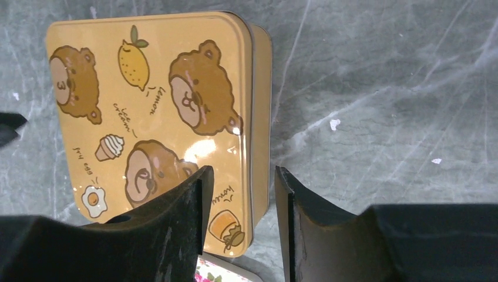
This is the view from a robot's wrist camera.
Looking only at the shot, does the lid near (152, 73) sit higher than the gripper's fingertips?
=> yes
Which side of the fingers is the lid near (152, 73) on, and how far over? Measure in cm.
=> left: 6.5 centimetres
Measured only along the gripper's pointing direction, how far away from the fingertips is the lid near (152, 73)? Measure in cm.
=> 6.8 centimetres
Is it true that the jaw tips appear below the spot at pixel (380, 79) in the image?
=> yes
